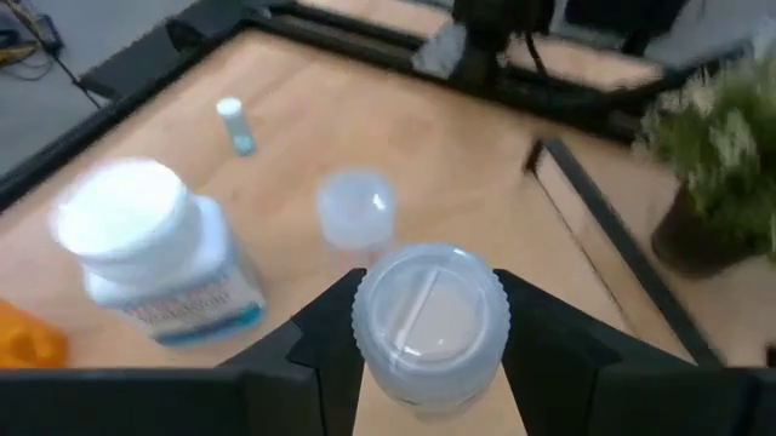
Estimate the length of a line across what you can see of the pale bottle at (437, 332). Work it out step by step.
Actual size: about 3.6 cm
Endpoints: (397, 251), (471, 398)
Apparent size = sqrt((471 - 397)^2 + (398 - 251)^2) = 165 px
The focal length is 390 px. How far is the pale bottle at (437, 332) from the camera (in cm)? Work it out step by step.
Distance from the camera = focal length * actual size / apparent size = 390 * 3.6 / 165 = 8.5 cm
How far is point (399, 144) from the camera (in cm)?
46.3
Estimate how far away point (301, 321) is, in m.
0.07
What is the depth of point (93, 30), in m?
2.16
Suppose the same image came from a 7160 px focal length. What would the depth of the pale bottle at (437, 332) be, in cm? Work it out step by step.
Distance from the camera = focal length * actual size / apparent size = 7160 * 3.6 / 165 = 156.2 cm
